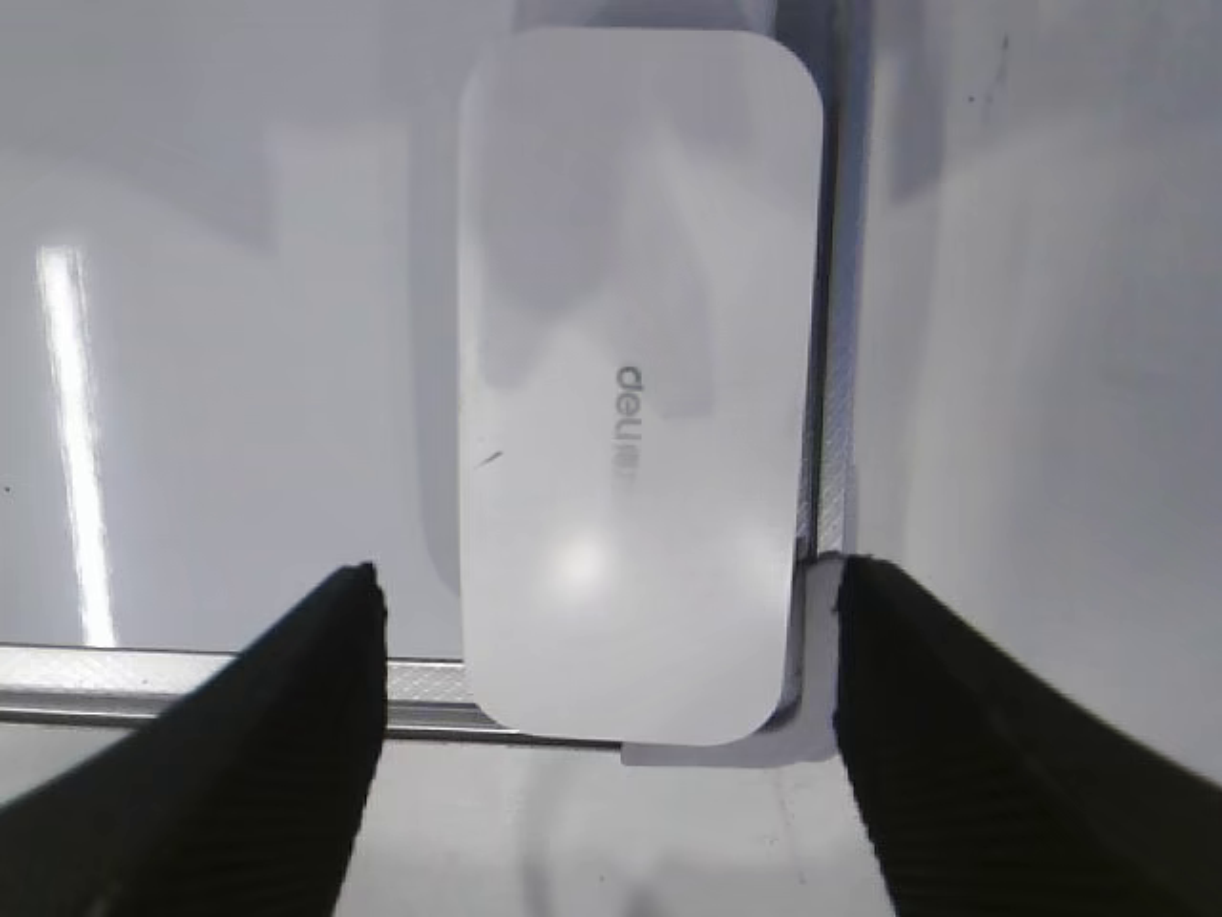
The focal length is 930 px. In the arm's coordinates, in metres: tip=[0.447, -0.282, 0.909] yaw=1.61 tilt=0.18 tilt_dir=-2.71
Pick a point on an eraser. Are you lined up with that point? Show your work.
Eraser: pixel (631, 383)
Going straight down, the gripper lands at: (620, 498)
Offset right in the picture ≈ 0.003 m
Offset up in the picture ≈ 0.021 m
Picture right, in the arm's axes = (cos(yaw), sin(yaw)) = (cos(1.61), sin(1.61)) = (-0.039, 0.999)
Picture up, in the arm's axes = (-sin(yaw), cos(yaw)) = (-0.999, -0.039)
Move = offset right × picture right + offset up × picture up = 0.003 × (-0.039, 0.999) + 0.021 × (-0.999, -0.039) = (-0.021, 0.002) m
New position = tip + move = (0.447, -0.282) + (-0.021, 0.002) = (0.426, -0.280) m
Distance to move = √((-0.021)² + 0.002²) = 0.021 m
Lined up (within 0.02 m)? 0.021 ≥ 0.02, so no
